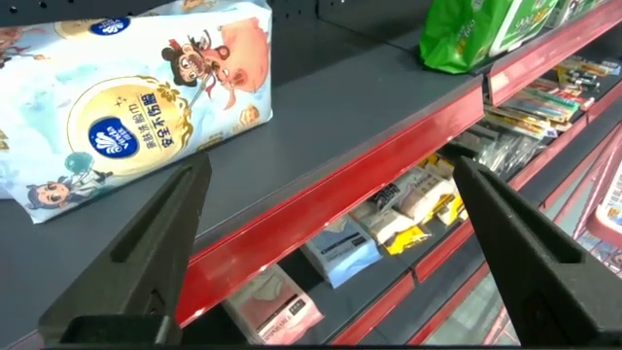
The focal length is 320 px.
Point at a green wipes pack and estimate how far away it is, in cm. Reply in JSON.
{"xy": [476, 29], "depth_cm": 33.2}
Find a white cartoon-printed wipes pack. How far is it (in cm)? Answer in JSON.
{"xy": [136, 97], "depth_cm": 22.0}
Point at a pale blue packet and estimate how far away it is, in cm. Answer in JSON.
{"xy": [340, 261], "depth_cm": 61.4}
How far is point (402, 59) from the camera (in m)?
0.40
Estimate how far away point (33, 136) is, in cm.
19.2
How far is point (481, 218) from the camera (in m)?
0.11
